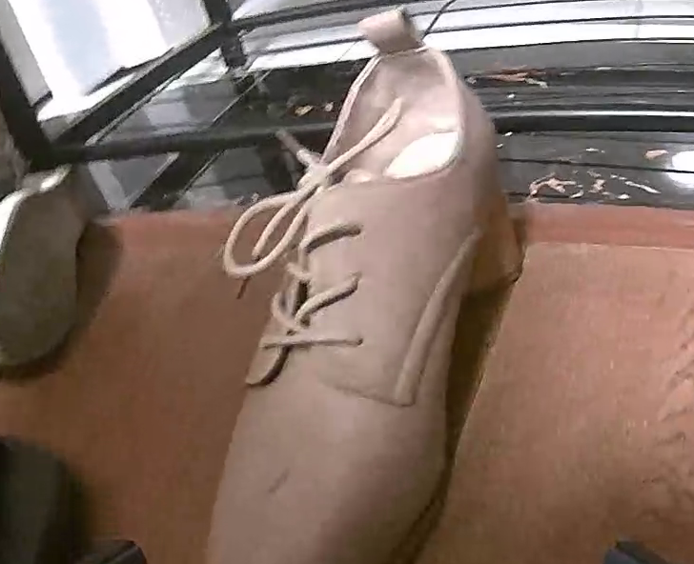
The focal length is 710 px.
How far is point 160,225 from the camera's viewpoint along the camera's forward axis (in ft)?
1.586

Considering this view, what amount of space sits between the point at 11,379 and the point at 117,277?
3.78 inches

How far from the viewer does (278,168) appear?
1.652ft

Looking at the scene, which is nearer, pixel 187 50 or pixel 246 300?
pixel 246 300

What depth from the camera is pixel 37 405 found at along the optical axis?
36.0 cm

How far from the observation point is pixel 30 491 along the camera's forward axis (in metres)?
0.268

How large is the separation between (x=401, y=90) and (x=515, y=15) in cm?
42.9

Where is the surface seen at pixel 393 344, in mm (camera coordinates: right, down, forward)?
(14, 19, 219)

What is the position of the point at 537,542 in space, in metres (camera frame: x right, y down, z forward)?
(0.063, 0.085, 0.217)

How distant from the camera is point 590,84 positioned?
1.643ft

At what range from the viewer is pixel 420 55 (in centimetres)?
28.2

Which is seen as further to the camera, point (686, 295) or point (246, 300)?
point (246, 300)

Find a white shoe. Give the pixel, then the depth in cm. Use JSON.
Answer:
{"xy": [11, 274], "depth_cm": 35.8}

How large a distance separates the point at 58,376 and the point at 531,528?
10.74 inches

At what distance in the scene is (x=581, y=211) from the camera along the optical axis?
36.1 centimetres

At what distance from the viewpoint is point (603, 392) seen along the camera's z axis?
261mm

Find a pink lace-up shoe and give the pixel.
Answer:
[364,370]

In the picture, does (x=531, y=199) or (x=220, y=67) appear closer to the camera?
(x=531, y=199)

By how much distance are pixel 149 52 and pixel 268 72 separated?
11.10 inches
